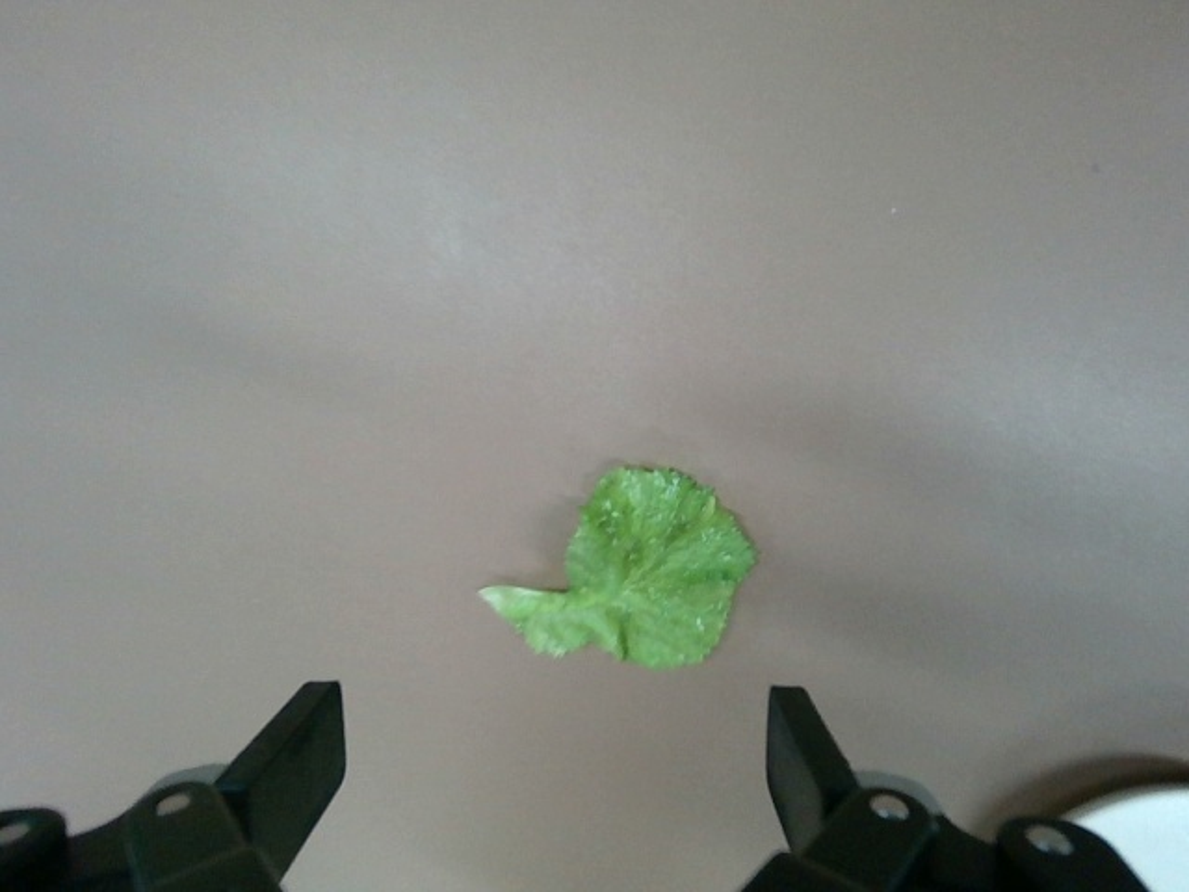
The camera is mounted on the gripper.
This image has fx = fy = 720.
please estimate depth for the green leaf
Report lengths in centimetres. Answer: 44.7 cm
